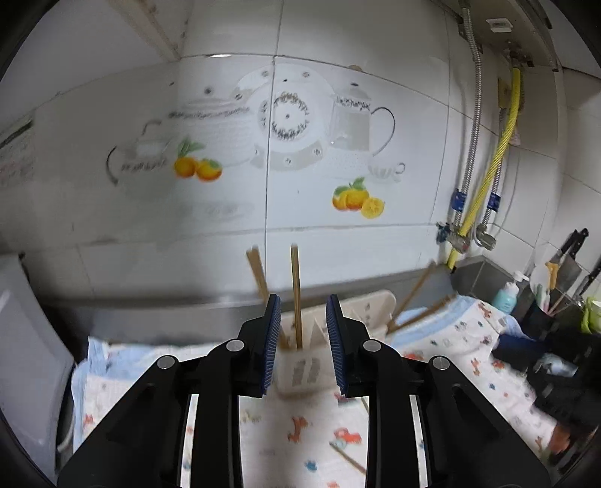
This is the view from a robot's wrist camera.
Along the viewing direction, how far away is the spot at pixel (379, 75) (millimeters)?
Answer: 270
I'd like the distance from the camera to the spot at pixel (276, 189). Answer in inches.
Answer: 12.3
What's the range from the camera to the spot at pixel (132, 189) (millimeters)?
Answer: 245
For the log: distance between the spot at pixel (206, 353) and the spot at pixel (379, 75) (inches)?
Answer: 20.8
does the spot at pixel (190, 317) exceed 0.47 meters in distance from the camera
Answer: No.
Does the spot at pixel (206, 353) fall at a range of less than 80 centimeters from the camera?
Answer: Yes.
